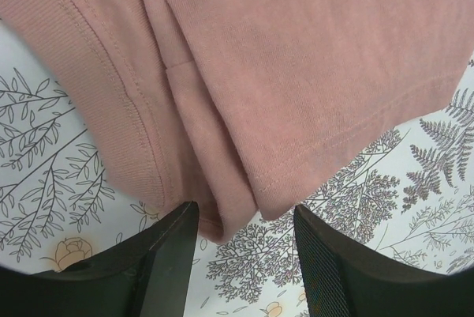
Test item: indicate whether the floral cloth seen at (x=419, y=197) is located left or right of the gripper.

Right.

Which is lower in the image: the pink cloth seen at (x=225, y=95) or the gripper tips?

The gripper tips.

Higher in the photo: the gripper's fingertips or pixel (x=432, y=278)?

The gripper's fingertips.

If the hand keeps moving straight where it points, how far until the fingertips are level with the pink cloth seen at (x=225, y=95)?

Approx. 1.9 cm.

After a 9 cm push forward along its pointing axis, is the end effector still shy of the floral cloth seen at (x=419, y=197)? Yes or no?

No.

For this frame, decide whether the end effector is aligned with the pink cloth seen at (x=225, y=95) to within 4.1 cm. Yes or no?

No.

